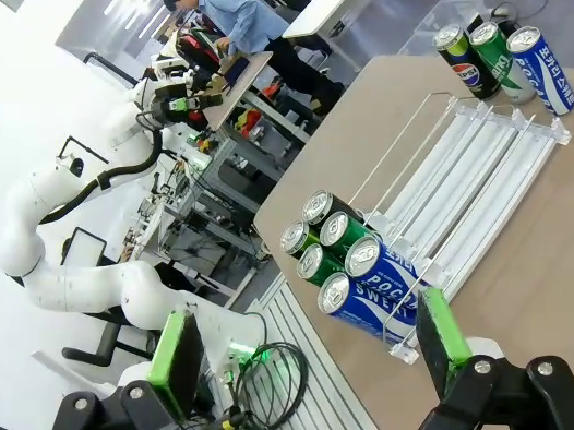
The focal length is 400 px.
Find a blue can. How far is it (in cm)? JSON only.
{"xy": [372, 265], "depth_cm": 43.1}
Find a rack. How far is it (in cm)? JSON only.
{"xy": [442, 219], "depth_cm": 57.4}
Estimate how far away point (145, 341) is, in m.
3.146
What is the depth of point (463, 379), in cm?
9.0
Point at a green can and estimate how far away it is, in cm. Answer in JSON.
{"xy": [317, 265], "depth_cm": 50.8}
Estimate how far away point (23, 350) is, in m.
2.302
